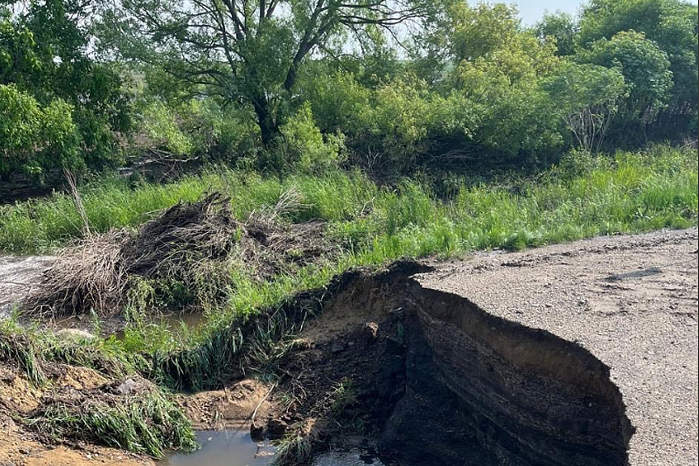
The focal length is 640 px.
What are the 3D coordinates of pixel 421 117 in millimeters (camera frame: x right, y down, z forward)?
(1585, -2553, 14188)

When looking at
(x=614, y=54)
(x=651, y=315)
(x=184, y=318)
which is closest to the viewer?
(x=651, y=315)

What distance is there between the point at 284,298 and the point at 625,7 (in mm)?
12367

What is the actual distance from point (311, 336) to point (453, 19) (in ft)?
36.4

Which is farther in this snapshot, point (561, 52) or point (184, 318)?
point (561, 52)

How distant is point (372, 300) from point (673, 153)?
6497 mm

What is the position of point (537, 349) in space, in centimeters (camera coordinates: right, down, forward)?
(139, 86, 472)

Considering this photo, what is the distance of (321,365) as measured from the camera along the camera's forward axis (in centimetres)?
680

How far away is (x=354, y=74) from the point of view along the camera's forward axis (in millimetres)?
16281

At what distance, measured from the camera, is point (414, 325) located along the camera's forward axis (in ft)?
20.7

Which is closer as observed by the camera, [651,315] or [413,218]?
[651,315]

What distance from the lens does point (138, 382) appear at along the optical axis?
659 cm

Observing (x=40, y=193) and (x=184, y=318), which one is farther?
(x=40, y=193)

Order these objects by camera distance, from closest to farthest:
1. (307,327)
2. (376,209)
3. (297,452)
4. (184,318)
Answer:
(297,452), (307,327), (184,318), (376,209)

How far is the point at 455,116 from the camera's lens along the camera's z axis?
46.2 feet

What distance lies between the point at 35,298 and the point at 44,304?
30 cm

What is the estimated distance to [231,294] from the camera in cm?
841

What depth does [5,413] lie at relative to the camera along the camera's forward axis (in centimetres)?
584

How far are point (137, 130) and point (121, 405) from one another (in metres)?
11.9

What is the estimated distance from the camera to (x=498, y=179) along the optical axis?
13.1 m

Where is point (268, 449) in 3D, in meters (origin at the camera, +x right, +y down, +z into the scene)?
(-0.79, 2.10, 6.22)

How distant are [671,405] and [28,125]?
1262 cm

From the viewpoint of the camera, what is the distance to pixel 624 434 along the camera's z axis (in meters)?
3.72
